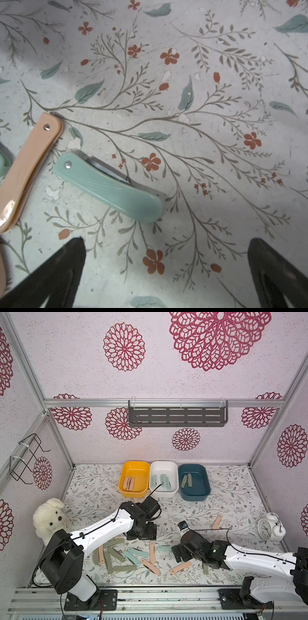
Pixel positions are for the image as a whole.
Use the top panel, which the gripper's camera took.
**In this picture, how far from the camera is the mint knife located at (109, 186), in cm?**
~14.1cm.

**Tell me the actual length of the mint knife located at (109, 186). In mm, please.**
~99mm.

